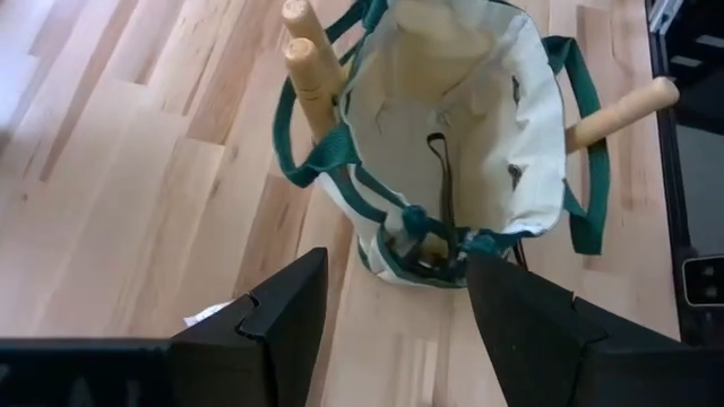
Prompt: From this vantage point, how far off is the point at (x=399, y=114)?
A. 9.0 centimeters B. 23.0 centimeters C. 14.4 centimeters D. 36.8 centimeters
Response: D

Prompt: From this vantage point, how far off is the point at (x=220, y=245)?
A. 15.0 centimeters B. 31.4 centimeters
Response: B

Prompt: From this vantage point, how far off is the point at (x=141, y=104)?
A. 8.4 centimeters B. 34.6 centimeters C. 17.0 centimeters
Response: B

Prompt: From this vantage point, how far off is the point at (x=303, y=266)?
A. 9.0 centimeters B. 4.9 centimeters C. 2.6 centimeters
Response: A

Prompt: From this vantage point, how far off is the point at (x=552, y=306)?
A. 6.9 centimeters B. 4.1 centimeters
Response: A

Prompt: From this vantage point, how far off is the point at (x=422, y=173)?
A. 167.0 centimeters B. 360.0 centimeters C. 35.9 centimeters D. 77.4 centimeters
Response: C

